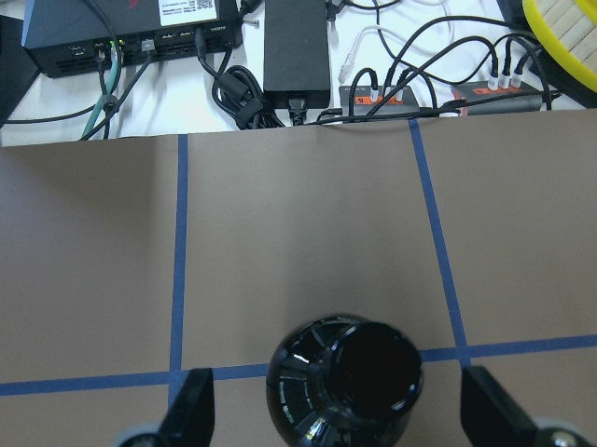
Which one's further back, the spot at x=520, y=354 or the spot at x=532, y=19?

The spot at x=532, y=19 is further away.

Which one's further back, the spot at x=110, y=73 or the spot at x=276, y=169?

The spot at x=110, y=73 is further away.

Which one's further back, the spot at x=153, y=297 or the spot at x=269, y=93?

The spot at x=269, y=93 is further away.

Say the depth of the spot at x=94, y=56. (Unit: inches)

I'd estimate 21.4 inches.

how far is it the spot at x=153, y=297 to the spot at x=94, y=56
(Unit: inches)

Roughly 13.7 inches.

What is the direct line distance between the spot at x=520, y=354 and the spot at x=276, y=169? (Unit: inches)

~10.9 inches

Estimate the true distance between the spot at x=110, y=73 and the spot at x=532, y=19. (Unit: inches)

Around 20.5 inches, point to point.

